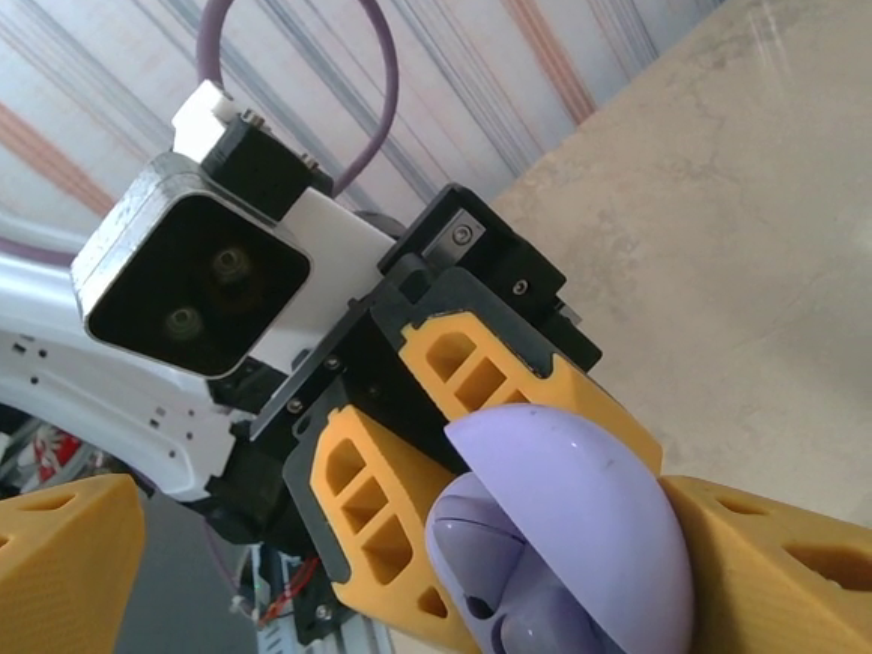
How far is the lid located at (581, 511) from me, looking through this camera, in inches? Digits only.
3.0
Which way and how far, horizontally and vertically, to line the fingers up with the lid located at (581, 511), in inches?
right: 0.9, then up: 0.6
